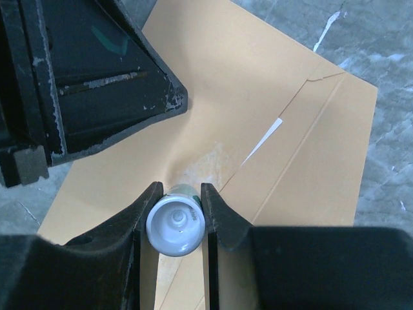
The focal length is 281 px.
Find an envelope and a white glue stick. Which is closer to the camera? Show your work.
Envelope: at (309, 162), depth ~ 16.3 cm
White glue stick: at (176, 225), depth ~ 10.9 cm
Comparison: 10.9 < 16.3
Closer to the camera: white glue stick
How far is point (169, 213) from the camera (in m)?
0.110
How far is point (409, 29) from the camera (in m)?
0.151
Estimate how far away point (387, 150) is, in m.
0.162
